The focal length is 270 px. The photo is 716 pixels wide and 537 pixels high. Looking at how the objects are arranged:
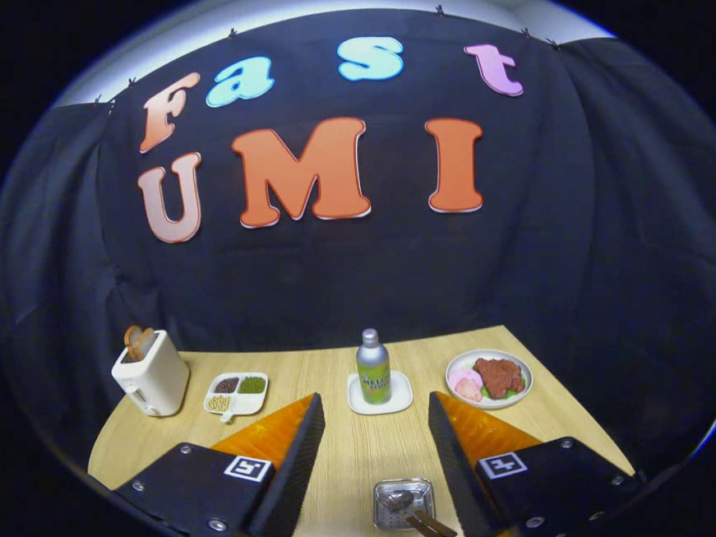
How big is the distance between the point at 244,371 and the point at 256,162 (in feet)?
2.099

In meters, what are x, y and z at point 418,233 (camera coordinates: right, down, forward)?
(0.158, -0.110, 0.700)

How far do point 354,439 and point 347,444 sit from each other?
0.018 metres

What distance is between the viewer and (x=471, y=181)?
64.4cm

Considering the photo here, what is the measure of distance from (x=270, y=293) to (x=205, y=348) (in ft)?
1.440

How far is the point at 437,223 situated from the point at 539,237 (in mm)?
341

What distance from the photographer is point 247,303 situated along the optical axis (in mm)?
791

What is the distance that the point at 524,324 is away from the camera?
0.794 metres

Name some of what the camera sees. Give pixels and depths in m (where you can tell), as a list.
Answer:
- green bottle (373,367): 0.449 m
- white square coaster (402,400): 0.489 m
- white toaster (151,380)
- fork (436,529)
- wooden table (344,456): 0.358 m
- small square shiny plate (386,515)

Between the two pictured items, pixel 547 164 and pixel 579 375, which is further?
pixel 579 375

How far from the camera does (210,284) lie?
772mm

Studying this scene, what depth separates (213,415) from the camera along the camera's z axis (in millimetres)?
461

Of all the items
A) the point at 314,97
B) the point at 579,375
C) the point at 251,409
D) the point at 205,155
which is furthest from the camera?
the point at 579,375

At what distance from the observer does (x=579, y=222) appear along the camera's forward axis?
63.2 cm

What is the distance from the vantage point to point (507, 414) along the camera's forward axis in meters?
0.388

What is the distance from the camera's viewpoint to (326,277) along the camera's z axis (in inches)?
29.49

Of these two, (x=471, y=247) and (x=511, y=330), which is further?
(x=511, y=330)

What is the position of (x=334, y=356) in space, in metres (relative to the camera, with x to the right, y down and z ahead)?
(-0.068, 0.272, 0.693)
